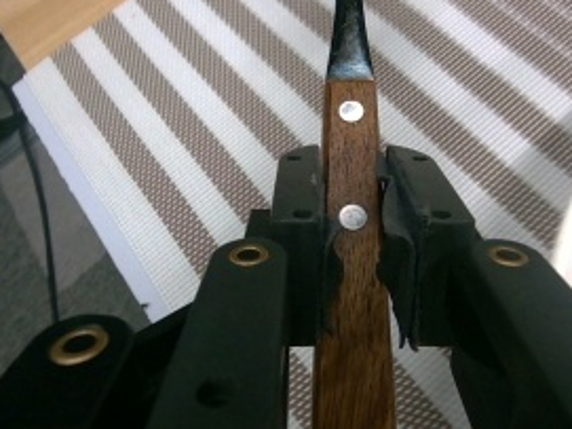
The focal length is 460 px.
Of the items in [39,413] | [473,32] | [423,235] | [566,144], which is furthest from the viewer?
[473,32]

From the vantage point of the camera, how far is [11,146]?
1.184 m

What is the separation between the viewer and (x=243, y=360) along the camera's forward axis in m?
0.056

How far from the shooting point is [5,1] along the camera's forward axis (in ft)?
0.878

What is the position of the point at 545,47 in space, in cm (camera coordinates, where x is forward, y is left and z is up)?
(15.4, -9.2, 5.9)

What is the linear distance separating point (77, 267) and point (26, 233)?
0.556 ft

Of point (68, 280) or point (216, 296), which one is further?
point (68, 280)

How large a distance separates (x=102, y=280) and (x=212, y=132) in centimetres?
93.1

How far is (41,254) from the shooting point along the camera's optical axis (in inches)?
42.44

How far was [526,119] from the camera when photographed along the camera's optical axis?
0.147m

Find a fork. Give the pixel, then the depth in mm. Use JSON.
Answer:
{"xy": [349, 163], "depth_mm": 114}

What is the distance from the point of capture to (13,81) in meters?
1.245

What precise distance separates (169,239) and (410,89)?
10.1cm

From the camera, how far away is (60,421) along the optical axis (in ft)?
0.174

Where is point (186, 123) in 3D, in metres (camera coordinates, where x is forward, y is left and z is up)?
(0.180, 0.038, 0.035)

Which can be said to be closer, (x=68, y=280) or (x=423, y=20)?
(x=423, y=20)

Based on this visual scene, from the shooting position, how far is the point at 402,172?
101 mm

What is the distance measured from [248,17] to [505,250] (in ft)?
0.510
